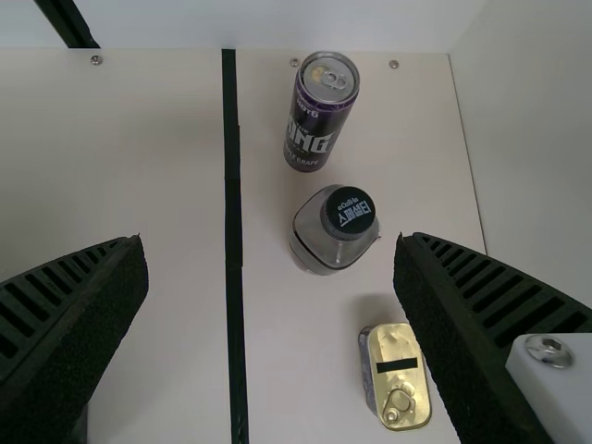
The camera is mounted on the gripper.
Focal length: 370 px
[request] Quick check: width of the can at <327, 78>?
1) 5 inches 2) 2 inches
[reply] 2
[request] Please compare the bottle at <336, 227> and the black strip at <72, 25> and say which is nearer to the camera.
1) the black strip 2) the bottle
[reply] 2
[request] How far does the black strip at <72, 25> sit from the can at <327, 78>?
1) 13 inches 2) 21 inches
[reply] 1
